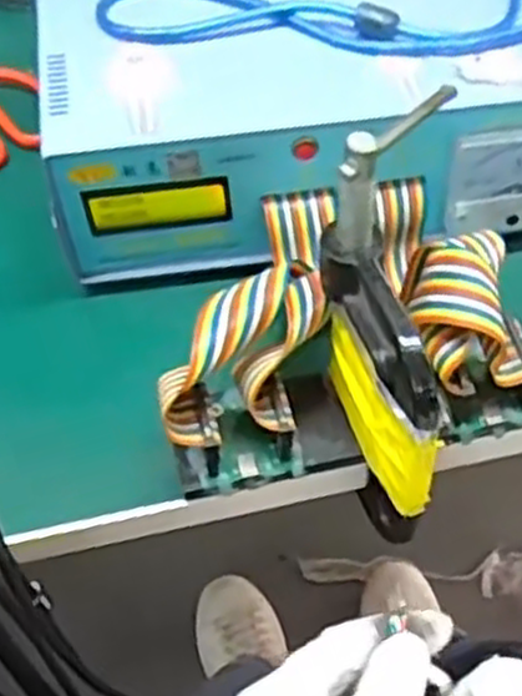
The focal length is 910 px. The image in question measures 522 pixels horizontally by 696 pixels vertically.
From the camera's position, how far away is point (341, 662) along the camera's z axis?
34.1cm

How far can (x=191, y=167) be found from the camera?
1.362ft

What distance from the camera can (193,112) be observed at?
411 mm

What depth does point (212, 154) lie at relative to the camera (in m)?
0.414

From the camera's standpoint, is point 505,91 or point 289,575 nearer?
point 505,91

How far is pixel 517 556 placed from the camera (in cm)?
115.9

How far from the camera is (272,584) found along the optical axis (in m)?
1.183

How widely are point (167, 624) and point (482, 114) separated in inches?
34.92

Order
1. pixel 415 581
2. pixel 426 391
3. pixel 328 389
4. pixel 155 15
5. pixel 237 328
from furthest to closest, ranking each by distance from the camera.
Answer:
pixel 415 581, pixel 155 15, pixel 328 389, pixel 237 328, pixel 426 391

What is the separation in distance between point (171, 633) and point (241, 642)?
15.6 cm

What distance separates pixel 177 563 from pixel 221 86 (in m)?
0.846

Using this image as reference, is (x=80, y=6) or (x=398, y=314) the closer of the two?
(x=398, y=314)

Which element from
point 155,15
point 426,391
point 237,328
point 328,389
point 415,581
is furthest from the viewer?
point 415,581

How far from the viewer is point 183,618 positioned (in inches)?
45.37

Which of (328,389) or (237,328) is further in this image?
(328,389)

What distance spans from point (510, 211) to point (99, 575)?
81.9 cm

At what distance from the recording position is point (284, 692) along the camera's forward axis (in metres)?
0.336

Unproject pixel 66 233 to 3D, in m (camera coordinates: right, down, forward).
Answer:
(-0.089, -0.052, 0.436)

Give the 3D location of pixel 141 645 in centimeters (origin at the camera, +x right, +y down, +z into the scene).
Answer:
(-15.1, 37.4, 112.6)

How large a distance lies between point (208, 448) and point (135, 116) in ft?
0.489

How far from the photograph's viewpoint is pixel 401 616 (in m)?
0.350

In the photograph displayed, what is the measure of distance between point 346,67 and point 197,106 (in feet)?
0.230

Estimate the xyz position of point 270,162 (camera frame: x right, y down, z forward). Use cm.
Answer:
(0.5, -8.2, 41.9)
